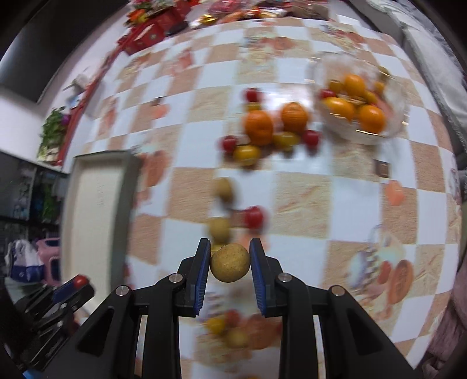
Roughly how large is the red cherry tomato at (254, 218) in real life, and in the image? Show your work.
Actual span ≈ 2.2 cm
Opposite edges: (254, 206), (254, 229)
Span in the image = 229 − 206 = 23 px
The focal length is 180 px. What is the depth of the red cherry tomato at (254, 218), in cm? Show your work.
Distance = focal length × actual span / span in the image = 180 × 2.2 / 23 = 17.2 cm
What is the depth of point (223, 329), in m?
0.16
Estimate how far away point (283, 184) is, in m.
0.18
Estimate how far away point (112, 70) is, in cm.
113.4
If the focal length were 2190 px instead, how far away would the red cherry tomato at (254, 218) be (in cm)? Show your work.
Distance = focal length × actual span / span in the image = 2190 × 2.2 / 23 = 209.5 cm
